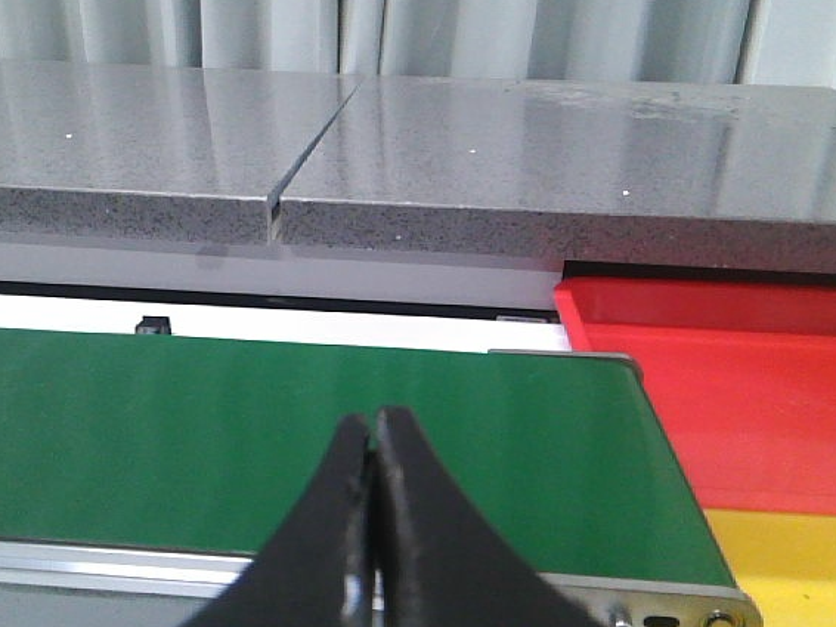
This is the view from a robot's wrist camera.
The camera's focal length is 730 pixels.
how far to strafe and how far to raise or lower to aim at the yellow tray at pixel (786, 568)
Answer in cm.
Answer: Right 18.8 centimeters, down 17.5 centimeters
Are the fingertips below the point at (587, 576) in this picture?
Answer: No
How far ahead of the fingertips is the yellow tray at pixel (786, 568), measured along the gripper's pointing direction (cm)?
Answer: 17.0 centimeters
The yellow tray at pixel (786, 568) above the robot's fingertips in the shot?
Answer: No
